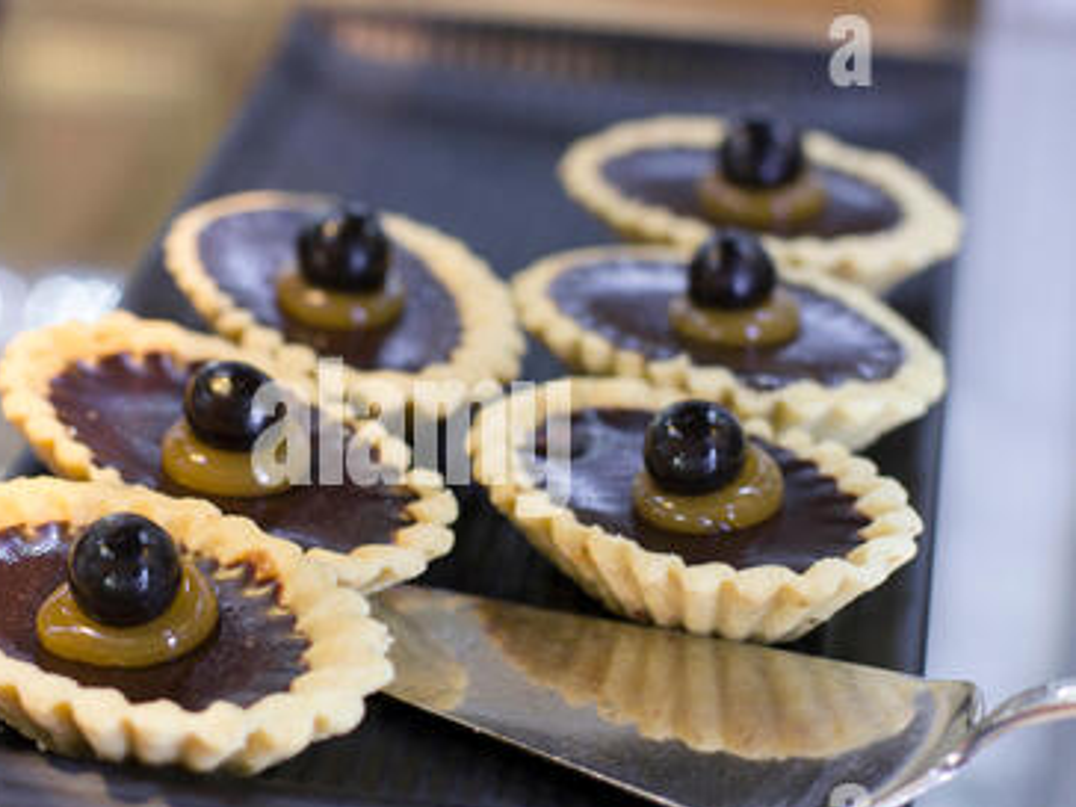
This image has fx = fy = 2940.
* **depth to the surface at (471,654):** 437 mm
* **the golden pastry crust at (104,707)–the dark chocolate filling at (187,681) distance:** 18 mm
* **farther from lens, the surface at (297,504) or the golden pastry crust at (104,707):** the surface at (297,504)
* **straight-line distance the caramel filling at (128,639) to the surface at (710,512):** 98 mm
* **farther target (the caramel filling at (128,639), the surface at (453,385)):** the surface at (453,385)
